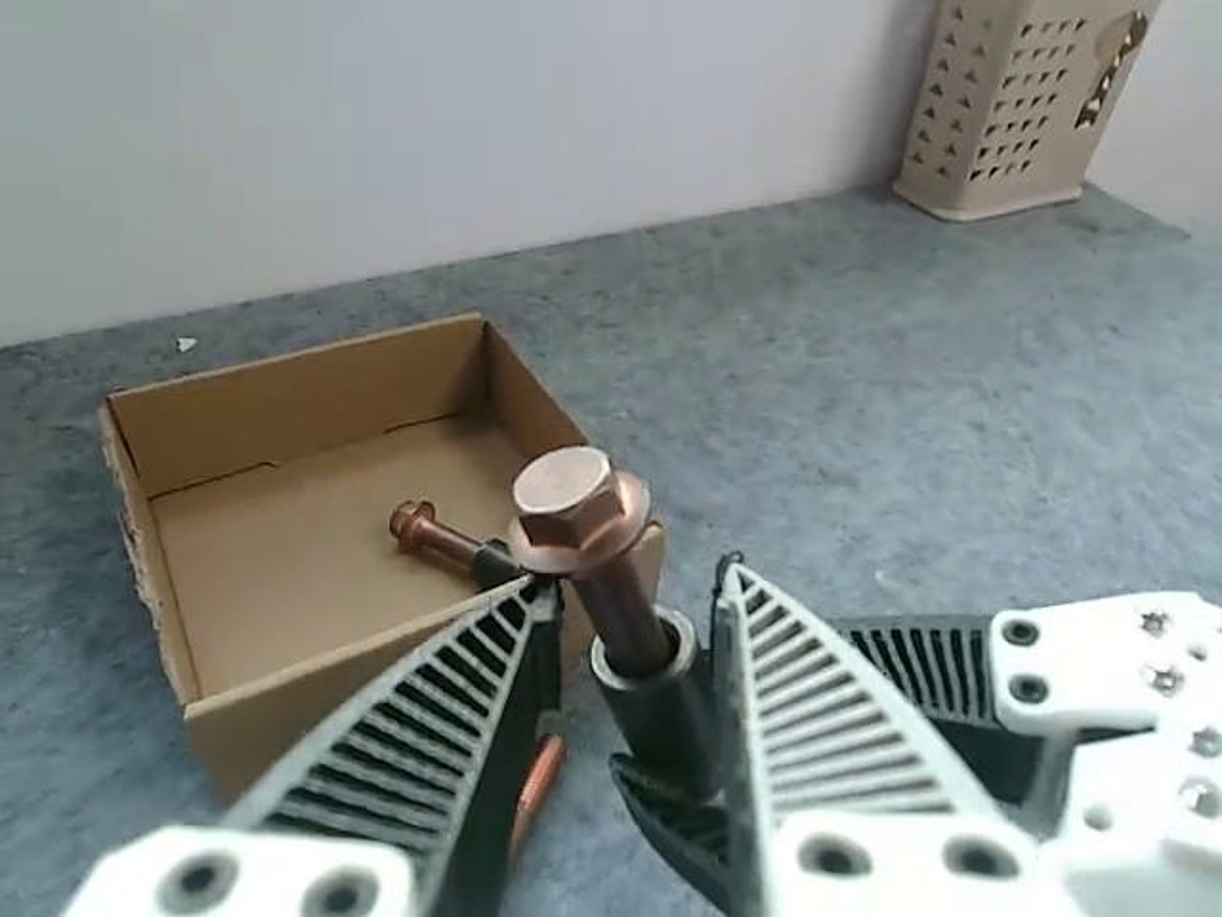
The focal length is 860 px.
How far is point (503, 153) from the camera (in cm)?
49.2
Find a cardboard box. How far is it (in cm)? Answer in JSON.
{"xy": [264, 472], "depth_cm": 36.6}
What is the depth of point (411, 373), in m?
0.38
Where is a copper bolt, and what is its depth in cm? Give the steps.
Location: (417, 530)
Edge pixels: (390, 518), (480, 544)
Size in pixels = √((480 - 390)² + (544 - 518)²) = 94 px
Real size ≈ 3.6 cm
Depth = focal length × real size / size in pixels = 860 × 3.6 / 94 = 32.9 cm
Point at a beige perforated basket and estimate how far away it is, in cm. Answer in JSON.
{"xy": [1024, 75], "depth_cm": 55.1}
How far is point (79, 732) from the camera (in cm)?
27.6
